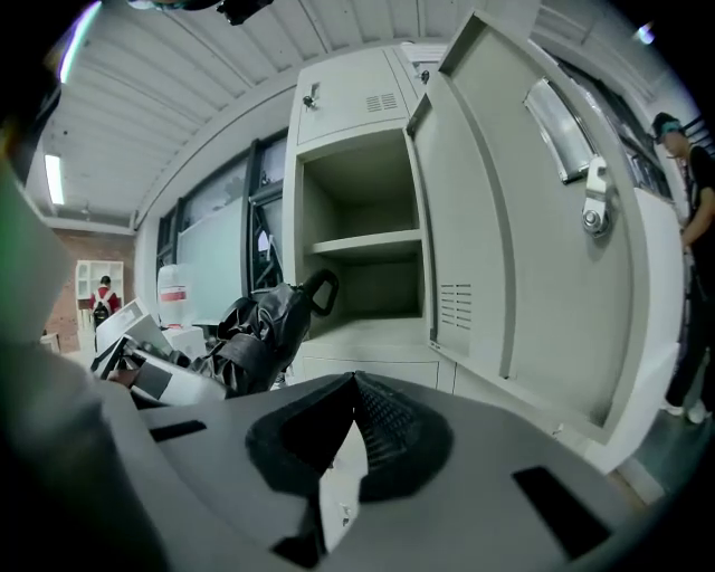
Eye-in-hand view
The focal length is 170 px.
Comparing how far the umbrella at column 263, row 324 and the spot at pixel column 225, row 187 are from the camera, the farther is the spot at pixel column 225, row 187.
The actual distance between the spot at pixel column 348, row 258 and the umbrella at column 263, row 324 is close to 39.0 centimeters.
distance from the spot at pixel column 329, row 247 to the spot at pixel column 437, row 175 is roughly 24.6 centimeters
